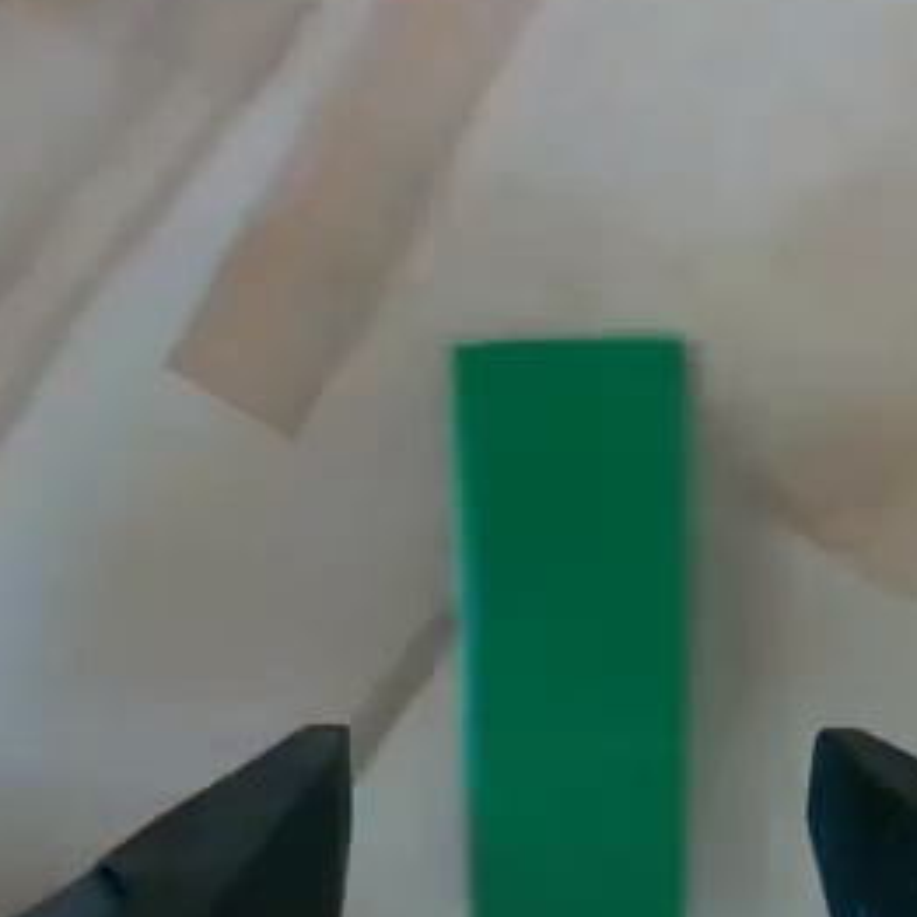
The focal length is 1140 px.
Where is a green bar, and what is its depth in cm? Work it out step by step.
Pixel: (572, 663)
Edges: (463, 665), (687, 665)
Span in pixels = 687 - 463 = 224 px
Physical span ≈ 2.4 cm
Depth = focal length × physical span / span in pixels = 1140 × 2.4 / 224 = 12.2 cm
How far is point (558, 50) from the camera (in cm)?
11.8
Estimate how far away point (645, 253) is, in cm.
12.4
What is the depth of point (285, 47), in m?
0.116
